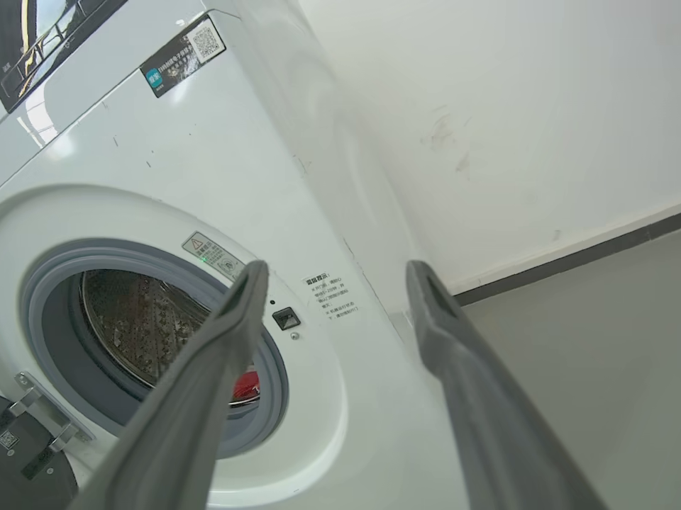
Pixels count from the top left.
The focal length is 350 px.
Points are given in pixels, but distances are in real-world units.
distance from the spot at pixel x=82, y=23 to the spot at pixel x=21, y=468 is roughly 0.546 meters
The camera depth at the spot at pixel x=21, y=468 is 0.431 meters.
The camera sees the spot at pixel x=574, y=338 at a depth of 0.735 meters.
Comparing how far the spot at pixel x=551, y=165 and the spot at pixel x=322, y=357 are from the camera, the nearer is the spot at pixel x=322, y=357.
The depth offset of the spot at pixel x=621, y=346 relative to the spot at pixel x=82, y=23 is 0.423 meters.
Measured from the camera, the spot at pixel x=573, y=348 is 0.717 meters away.
